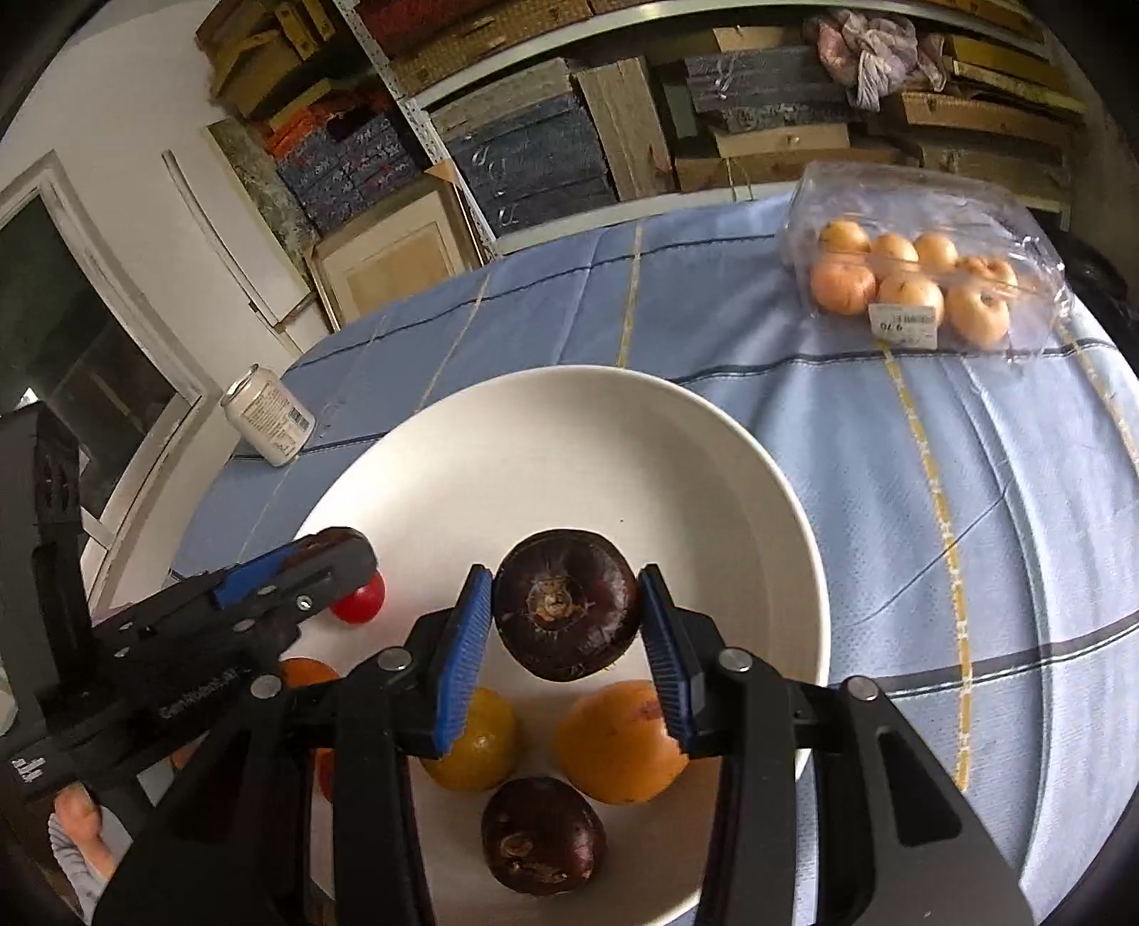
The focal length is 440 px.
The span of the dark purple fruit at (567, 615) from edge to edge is 4 cm.
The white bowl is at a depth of 19 cm.
